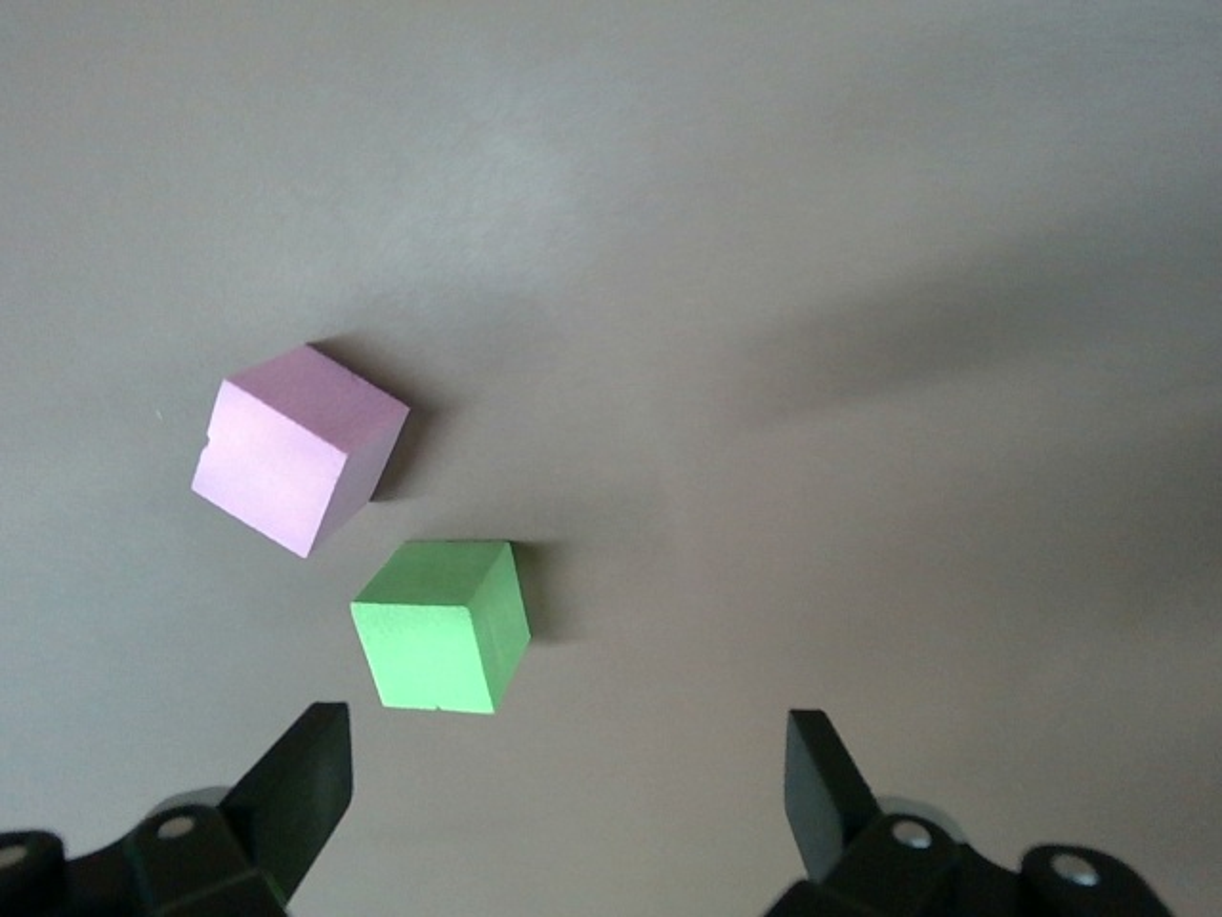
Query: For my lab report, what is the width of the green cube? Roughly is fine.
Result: 85 mm
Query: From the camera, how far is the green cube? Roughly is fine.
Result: 327 mm
